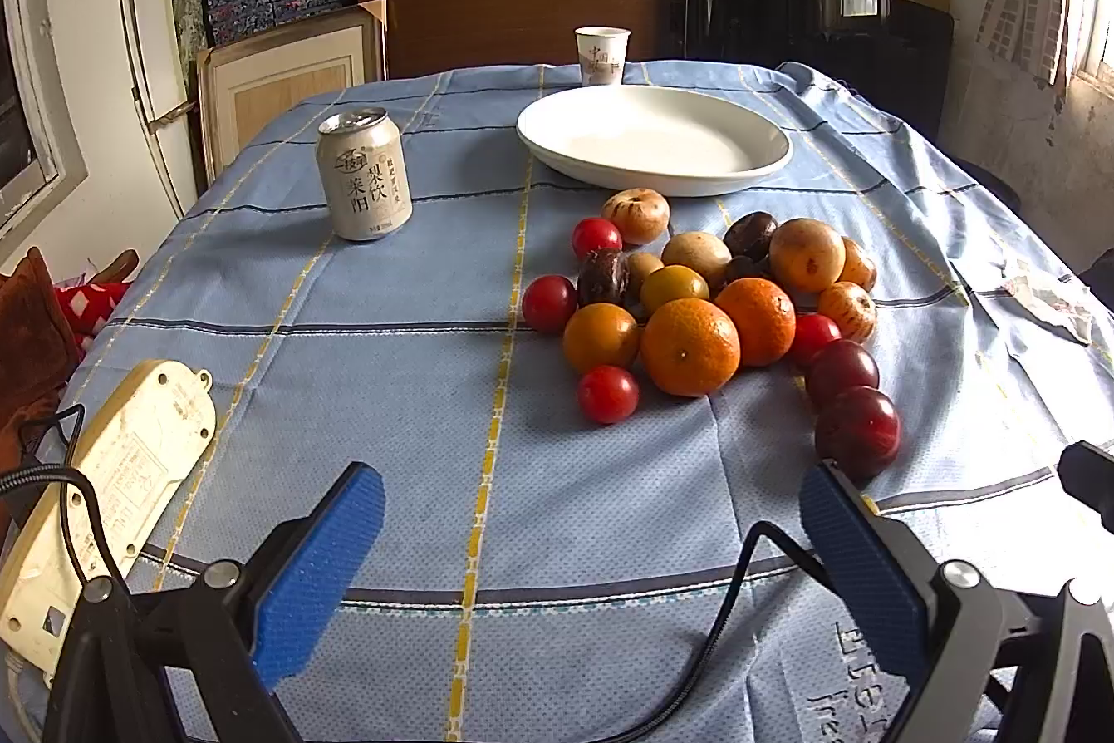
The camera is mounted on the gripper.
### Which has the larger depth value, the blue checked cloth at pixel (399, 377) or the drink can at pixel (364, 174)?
The drink can, by depth.

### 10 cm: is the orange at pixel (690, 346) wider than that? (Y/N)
N

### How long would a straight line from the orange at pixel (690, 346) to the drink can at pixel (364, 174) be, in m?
Roughly 0.251 m.

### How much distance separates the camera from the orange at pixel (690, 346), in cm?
Looks like 22.6 cm.

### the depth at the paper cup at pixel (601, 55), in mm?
602 mm from the camera.

